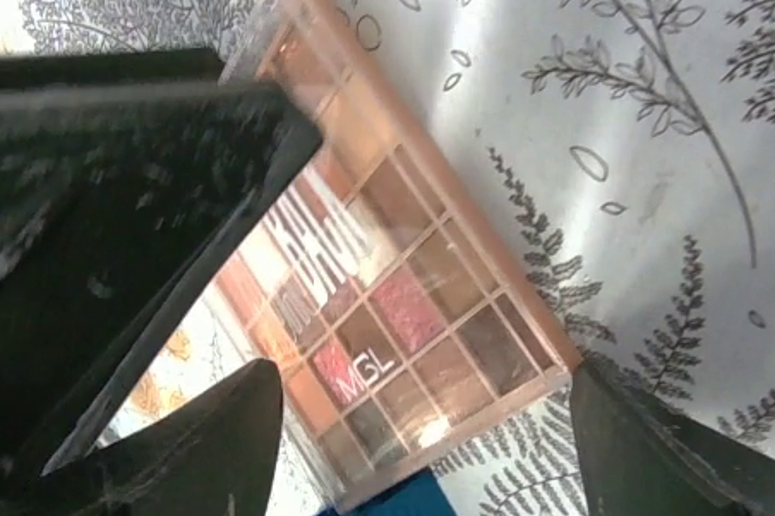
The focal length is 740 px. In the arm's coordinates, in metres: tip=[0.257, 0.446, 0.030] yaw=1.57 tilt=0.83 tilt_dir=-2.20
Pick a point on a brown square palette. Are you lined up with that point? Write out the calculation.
Brown square palette: pixel (376, 290)
Spot straight below the gripper: (482, 341)
Offset right in the picture: about -0.031 m
Offset up in the picture: about 0.004 m
Picture right, in the arm's axes = (cos(yaw), sin(yaw)) = (cos(1.57), sin(1.57)) = (0.001, 1.000)
Picture up, in the arm's axes = (-sin(yaw), cos(yaw)) = (-1.000, 0.001)
Move = offset right * picture right + offset up * picture up = -0.031 * (0.001, 1.000) + 0.004 * (-1.000, 0.001) = (-0.004, -0.031) m
Target = tip + move = (0.257, 0.446) + (-0.004, -0.031) = (0.253, 0.415) m
Distance to move = sqrt((-0.004)^2 + (-0.031)^2) = 0.031 m
Lined up (within 0.02 m)? 0.031 >= 0.02, so no
